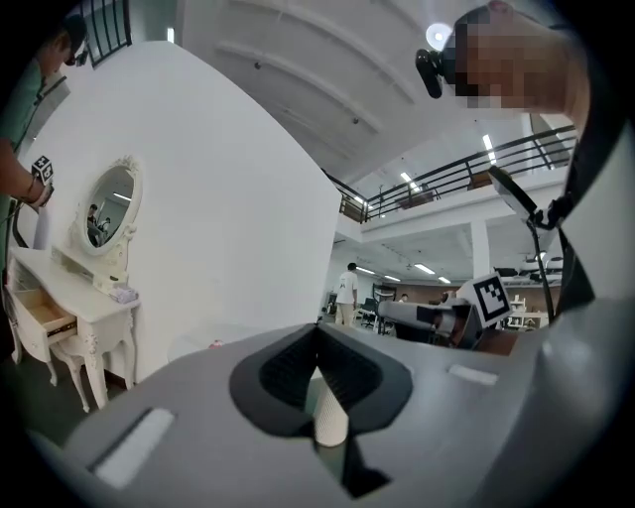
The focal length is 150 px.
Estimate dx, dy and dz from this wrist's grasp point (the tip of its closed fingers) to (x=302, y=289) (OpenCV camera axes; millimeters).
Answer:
(-114, 206, 968)

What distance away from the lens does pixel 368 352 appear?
0.208 feet

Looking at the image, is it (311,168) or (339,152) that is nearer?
(311,168)

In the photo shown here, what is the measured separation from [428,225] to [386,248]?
5.239ft

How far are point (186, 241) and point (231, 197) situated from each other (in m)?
0.401

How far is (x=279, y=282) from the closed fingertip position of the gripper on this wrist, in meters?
0.943

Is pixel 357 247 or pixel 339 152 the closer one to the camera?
pixel 357 247

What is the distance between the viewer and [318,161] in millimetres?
4950

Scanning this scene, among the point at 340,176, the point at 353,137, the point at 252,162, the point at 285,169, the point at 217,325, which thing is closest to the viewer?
the point at 217,325

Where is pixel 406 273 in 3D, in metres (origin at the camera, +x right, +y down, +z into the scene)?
(3.485, 0.760, 5.311)

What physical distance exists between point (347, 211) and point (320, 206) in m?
2.328

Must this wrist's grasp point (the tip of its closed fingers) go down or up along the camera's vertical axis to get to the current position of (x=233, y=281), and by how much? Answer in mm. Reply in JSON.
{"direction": "down", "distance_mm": 118}

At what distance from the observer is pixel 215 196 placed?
32.93 inches

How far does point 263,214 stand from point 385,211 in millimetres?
3074

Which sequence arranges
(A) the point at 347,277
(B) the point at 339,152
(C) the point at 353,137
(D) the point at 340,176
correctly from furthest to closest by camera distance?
1. (D) the point at 340,176
2. (B) the point at 339,152
3. (C) the point at 353,137
4. (A) the point at 347,277

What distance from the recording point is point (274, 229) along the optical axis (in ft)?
3.338

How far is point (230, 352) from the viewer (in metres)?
0.060

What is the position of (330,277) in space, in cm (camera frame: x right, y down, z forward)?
(40.5, 66.7, 420.3)

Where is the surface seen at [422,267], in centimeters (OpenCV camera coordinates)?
(281.4, 36.2, 352.0)

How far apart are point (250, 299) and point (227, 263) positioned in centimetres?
26.9

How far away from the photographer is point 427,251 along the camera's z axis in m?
3.296

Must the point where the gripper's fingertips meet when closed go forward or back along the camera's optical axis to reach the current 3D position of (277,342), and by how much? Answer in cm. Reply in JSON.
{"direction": "back", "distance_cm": 3.4}

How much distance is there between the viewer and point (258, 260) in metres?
0.949

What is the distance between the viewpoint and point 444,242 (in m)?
2.651

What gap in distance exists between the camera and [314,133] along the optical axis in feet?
12.964

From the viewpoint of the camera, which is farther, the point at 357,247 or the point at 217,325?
the point at 357,247

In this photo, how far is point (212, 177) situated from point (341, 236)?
2732 millimetres
